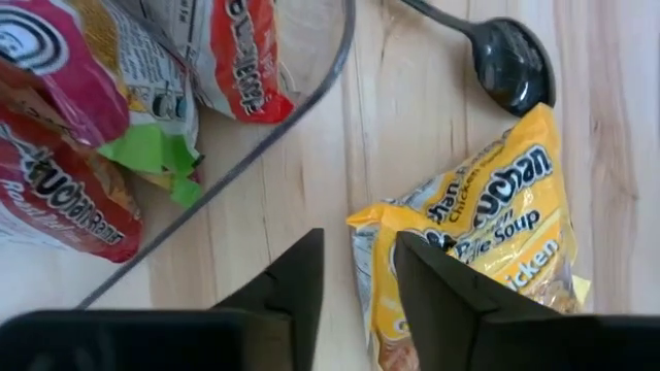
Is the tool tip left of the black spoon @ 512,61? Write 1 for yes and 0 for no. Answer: 1
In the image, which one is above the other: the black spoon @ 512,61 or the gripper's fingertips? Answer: the black spoon @ 512,61
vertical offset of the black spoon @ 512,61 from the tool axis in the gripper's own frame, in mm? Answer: up by 56 millimeters
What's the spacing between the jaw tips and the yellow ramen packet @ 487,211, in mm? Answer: approx. 68 millimeters
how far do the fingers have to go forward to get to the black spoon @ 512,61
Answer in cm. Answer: approx. 10 centimeters
